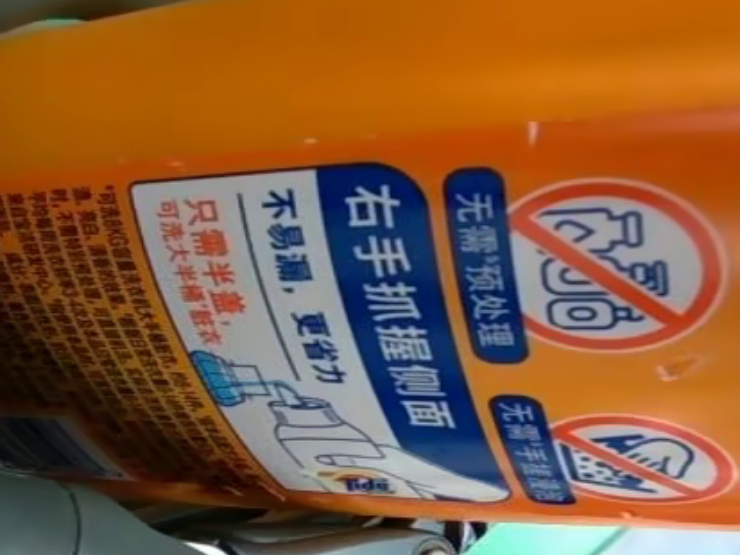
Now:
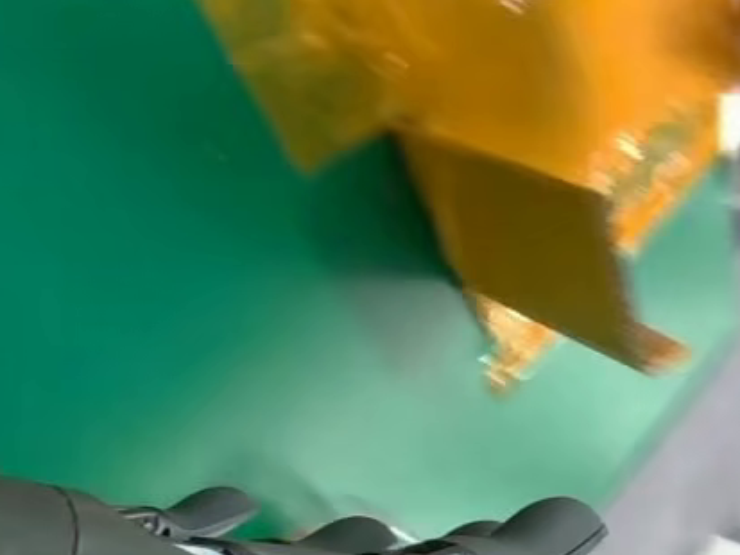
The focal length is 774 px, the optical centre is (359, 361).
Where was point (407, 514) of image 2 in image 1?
out of view
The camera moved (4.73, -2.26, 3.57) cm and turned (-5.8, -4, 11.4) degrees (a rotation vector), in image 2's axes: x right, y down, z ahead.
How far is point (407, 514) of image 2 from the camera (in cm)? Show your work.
Same point in image 1: out of view, so can't triangulate
Estimated depth ≈ 45.2 cm
